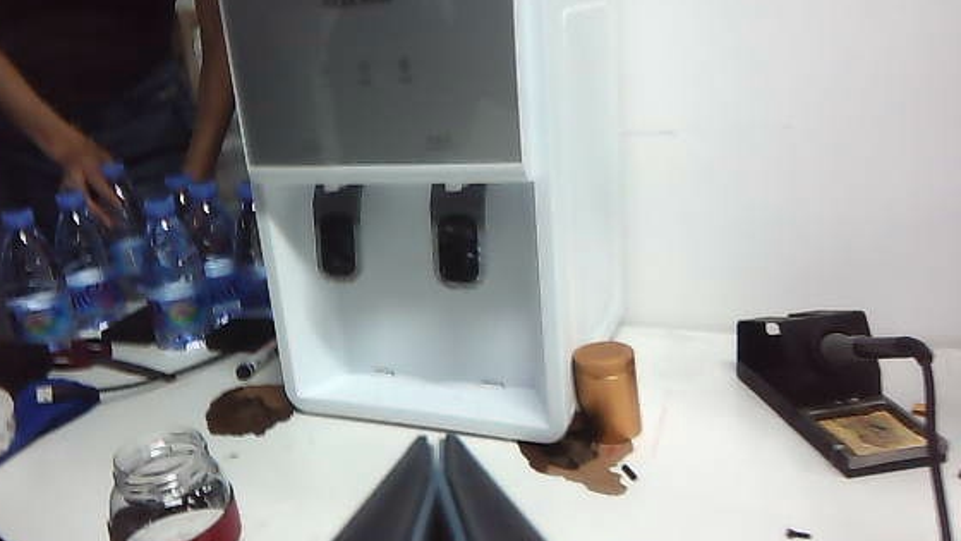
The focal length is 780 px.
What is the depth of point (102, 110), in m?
1.175
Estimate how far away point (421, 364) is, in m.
0.682
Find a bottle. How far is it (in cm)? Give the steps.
Position in the image: (36, 296)
Edges: (17, 210), (47, 346)
Apparent size = sqrt((47 - 17)^2 + (346 - 210)^2) = 139 px
Actual size ≈ 15.2 cm
Distance from the camera = focal length * actual size / apparent size = 780 * 15.2 / 139 = 85.3 cm
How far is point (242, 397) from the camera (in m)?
0.733
